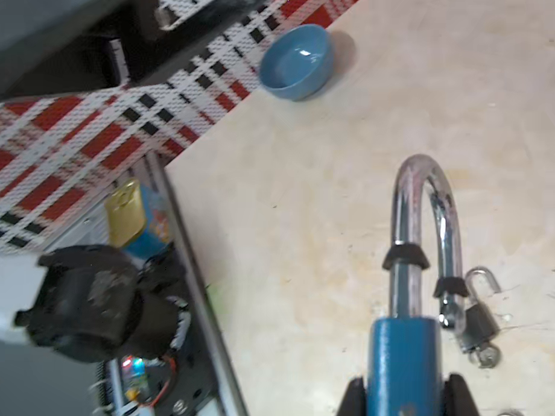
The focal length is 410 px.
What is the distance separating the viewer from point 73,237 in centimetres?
74.3

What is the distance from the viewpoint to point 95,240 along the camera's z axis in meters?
0.70

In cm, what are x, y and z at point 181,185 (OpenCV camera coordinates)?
(-12.9, -3.4, 66.1)

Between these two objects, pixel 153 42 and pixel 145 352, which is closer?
pixel 153 42

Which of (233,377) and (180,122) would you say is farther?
(180,122)

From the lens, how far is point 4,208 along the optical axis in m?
0.73

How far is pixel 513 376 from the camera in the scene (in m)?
0.30

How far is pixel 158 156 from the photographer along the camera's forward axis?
73.4 centimetres

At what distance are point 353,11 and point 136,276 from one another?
1.509 feet

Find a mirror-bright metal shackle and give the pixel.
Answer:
(403, 210)

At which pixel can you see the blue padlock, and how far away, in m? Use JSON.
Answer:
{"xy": [400, 387], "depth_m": 0.072}

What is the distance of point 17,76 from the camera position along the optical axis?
0.411 feet

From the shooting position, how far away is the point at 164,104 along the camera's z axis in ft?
2.33

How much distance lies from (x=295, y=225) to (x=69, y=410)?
326 mm

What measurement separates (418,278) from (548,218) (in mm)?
322

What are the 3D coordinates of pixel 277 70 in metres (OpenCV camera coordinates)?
(0.005, -0.194, 0.620)

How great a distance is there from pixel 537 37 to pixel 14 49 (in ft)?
1.59

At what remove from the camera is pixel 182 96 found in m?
0.71

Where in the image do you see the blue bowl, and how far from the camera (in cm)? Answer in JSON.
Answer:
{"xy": [297, 62], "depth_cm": 61.4}

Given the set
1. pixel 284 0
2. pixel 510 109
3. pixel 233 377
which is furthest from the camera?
pixel 284 0
